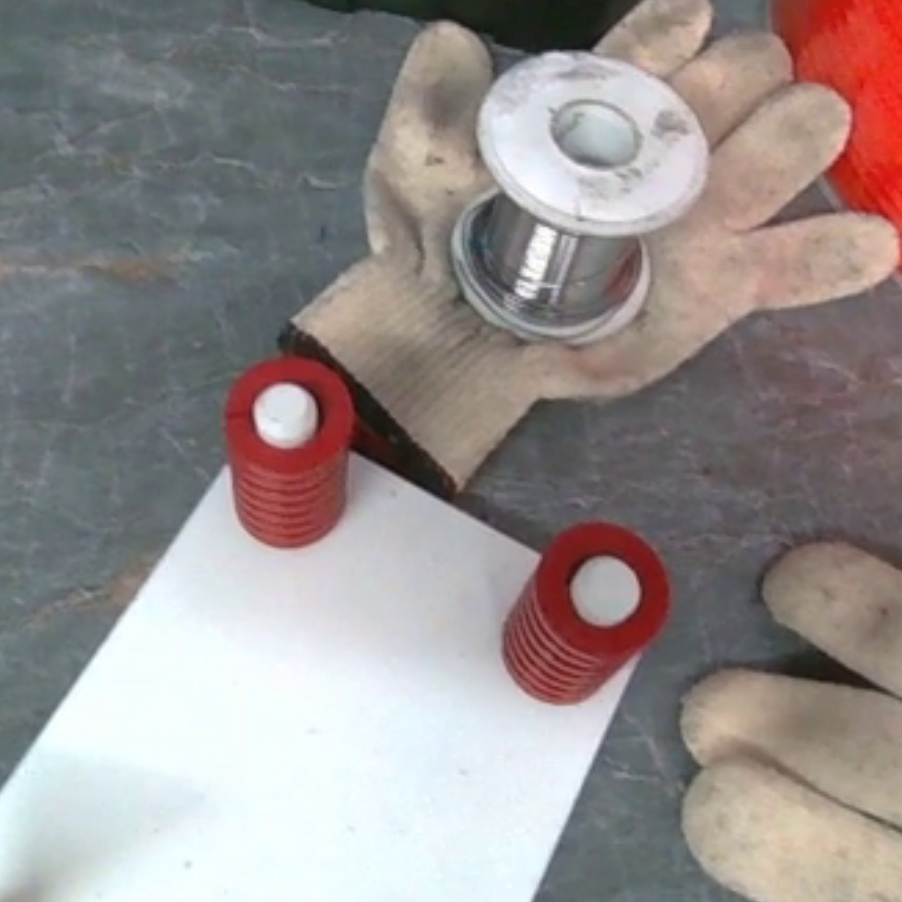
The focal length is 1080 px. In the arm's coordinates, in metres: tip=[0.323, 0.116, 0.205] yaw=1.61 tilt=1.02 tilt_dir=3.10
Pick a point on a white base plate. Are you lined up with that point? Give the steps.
White base plate: pixel (294, 773)
Spot straight below the gripper: (341, 839)
Error right in the picture ≈ -0.012 m
Error up in the picture ≈ 0.014 m
Picture right, in the arm's axes = (cos(yaw), sin(yaw)) = (cos(1.61), sin(1.61)) = (-0.039, 0.999)
Picture up, in the arm's axes = (-sin(yaw), cos(yaw)) = (-0.999, -0.039)
Move = error right · picture right + error up · picture up = -0.012 · (-0.039, 0.999) + 0.014 · (-0.999, -0.039) = (-0.014, -0.013) m
New position = tip + move = (0.323, 0.116) + (-0.014, -0.013) = (0.309, 0.103) m
Distance to move = √((-0.014)² + (-0.013)²) = 0.019 m
Lined up (within 0.02 m)? 0.019 < 0.02, so yes
